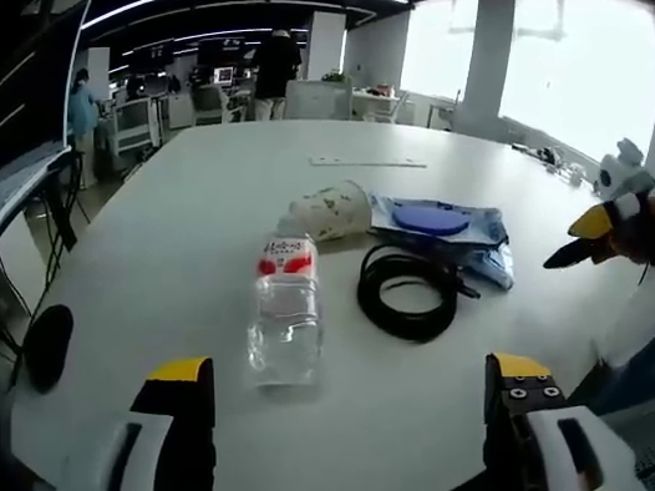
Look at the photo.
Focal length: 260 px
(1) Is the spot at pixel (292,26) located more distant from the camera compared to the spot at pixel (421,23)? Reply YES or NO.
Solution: YES
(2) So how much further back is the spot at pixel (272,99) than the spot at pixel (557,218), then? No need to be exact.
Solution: 191 centimeters farther.
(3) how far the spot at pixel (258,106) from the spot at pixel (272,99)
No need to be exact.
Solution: approx 16 centimeters
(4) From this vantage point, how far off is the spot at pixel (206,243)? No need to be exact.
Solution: I'd estimate 31 centimeters.
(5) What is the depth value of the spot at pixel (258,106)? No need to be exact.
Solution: 239 centimeters, roughly.
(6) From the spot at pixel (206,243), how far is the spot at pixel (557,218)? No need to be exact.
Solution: About 74 centimeters, straight-line.
